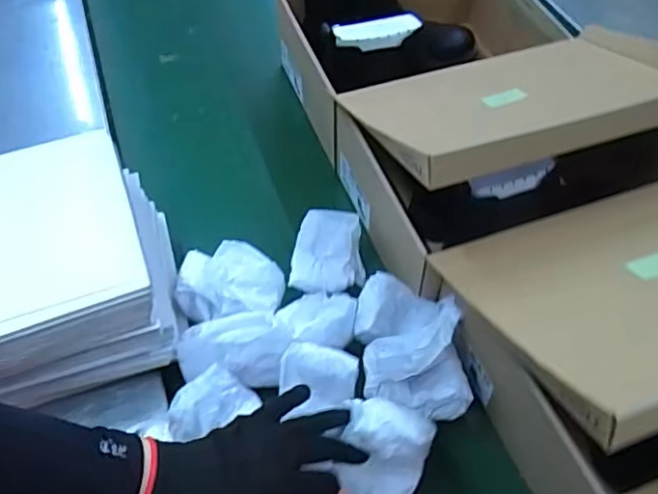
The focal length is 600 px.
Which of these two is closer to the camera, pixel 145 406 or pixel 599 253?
pixel 599 253

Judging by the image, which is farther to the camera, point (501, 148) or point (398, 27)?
point (398, 27)

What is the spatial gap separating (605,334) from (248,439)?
11.76 inches

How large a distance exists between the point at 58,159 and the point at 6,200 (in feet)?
0.282

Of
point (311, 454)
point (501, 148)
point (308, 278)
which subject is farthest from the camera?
point (308, 278)

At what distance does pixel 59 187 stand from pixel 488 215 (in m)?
0.516

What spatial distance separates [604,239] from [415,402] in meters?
0.232

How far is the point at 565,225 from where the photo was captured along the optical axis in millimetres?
591

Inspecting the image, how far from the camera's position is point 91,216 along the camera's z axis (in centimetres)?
71.4

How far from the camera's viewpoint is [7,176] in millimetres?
652

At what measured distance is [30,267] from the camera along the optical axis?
741mm

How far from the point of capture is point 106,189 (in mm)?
688

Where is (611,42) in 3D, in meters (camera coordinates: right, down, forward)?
(0.355, -0.257, 0.761)

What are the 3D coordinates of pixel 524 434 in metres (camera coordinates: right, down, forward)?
(0.187, 0.180, 0.578)

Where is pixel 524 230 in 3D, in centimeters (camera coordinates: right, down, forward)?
(19.4, -1.7, 59.9)

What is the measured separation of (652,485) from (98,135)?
23.42 inches

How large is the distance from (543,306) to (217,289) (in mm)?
320

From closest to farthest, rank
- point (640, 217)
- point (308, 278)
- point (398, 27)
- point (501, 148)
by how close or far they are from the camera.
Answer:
point (501, 148)
point (640, 217)
point (308, 278)
point (398, 27)

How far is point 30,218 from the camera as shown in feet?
2.292

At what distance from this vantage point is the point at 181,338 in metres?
0.605

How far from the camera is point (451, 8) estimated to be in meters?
0.962

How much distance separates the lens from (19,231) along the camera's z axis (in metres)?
0.707

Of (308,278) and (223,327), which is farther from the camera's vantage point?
(308,278)
